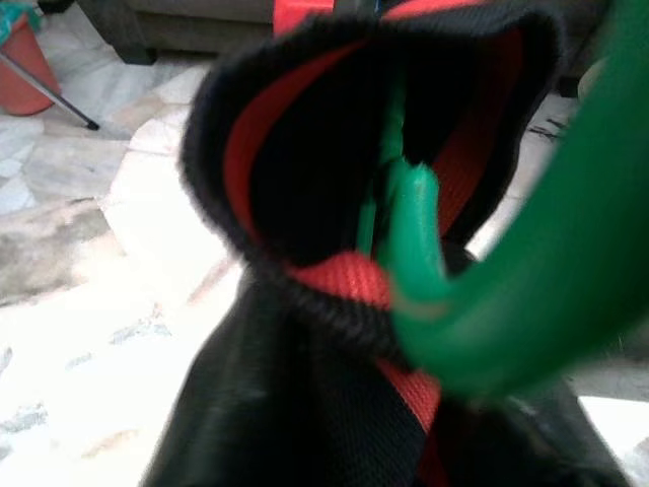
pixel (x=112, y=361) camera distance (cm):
88.4
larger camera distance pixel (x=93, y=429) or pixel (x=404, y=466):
pixel (x=93, y=429)
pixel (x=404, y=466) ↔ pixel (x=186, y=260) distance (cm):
102.0
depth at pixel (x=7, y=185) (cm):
120.3
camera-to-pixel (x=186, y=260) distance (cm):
101.5
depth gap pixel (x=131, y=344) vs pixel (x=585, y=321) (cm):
84.1
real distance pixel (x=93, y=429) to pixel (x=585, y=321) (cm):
96.9
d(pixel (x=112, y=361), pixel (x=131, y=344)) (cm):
5.0
